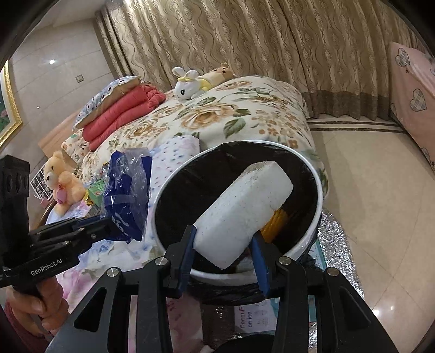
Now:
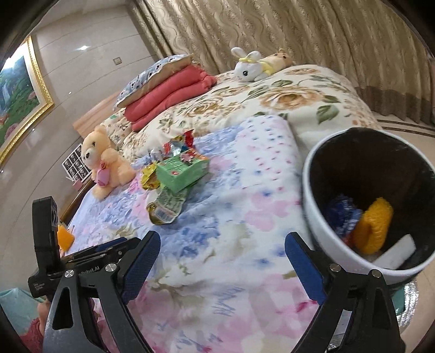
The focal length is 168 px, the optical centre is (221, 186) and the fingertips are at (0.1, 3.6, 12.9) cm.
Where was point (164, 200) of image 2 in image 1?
[93, 213]
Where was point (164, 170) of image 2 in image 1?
[91, 192]
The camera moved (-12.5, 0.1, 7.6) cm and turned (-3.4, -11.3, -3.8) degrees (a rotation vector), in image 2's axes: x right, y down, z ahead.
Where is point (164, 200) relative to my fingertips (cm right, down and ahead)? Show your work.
In image 1: (93, 213)
Lens distortion: too large to triangulate
Depth by eye ≈ 24.8 cm
Right of the camera ≈ -8.7 cm
Down from the camera ≈ 2.2 cm
From the fingertips = (right, down, depth) - fingertips = (-8.7, 2.2, 24.8) - (0.1, 3.6, 12.9) = (-8.8, -1.4, 11.9) cm
Between the fingers? no
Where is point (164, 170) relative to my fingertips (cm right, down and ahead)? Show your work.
In image 1: (91, 192)
Lens distortion: too large to triangulate
Depth by eye ≈ 24.4 cm
Right of the camera ≈ -8.6 cm
Down from the camera ≈ -2.4 cm
From the fingertips = (right, down, depth) - fingertips = (-8.6, -2.4, 24.4) - (0.1, 3.6, 12.9) = (-8.7, -6.0, 11.5) cm
Between the fingers? no
